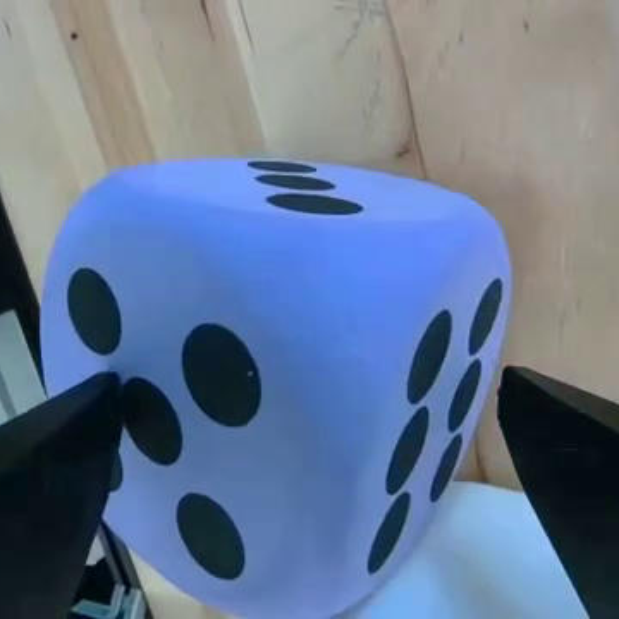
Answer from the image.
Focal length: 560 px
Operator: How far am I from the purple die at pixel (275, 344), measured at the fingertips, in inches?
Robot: 1.4
